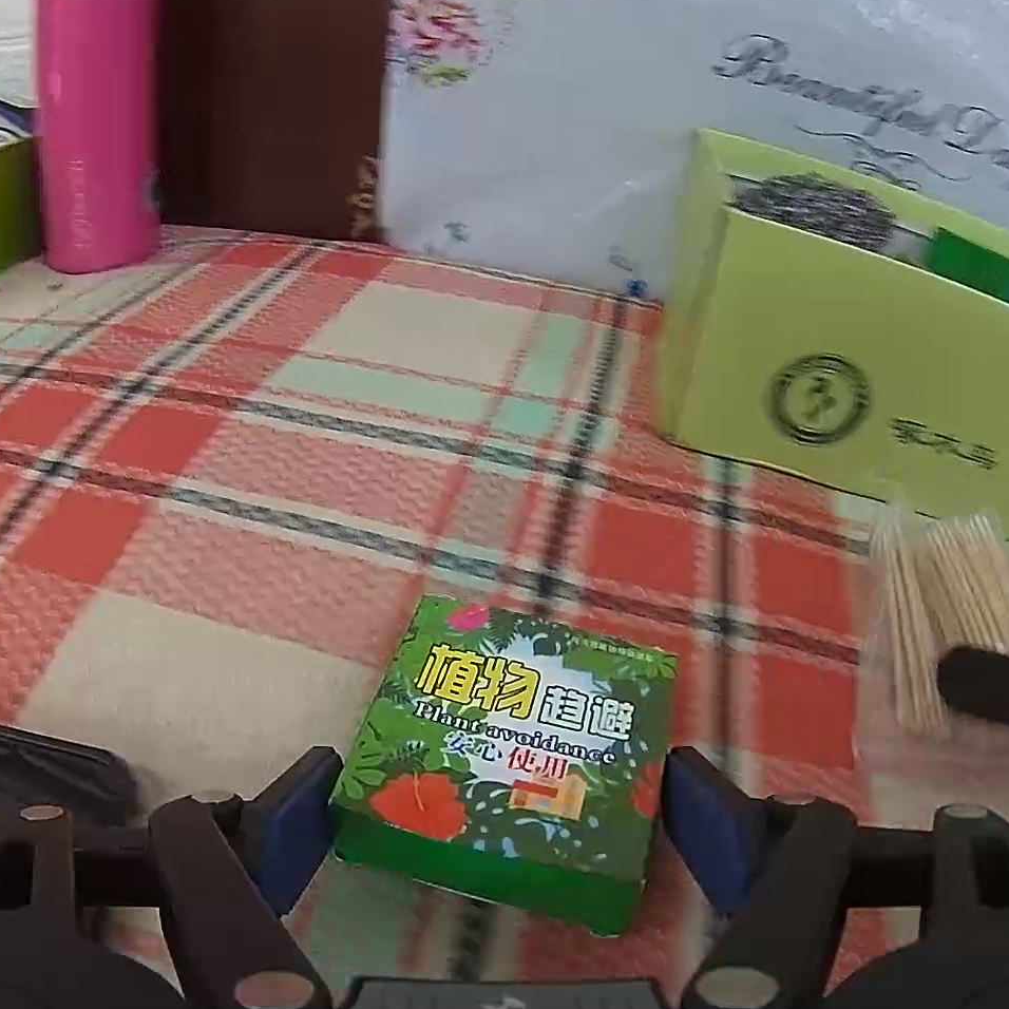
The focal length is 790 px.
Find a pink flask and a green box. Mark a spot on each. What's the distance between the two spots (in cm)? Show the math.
Pink flask: at (94, 31), depth ≈ 26.6 cm
Green box: at (505, 760), depth ≈ 13.8 cm
Offset across the image ≈ 34.6 cm
Depth offset = 26.6 − 13.8 = 12.8 cm
Distance = √(offset across the image² + depth offset²) = √(34.6² + 12.8²) = 36.9 cm
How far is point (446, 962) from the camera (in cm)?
13.5
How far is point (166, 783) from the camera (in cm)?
15.2
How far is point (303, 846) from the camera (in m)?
0.117
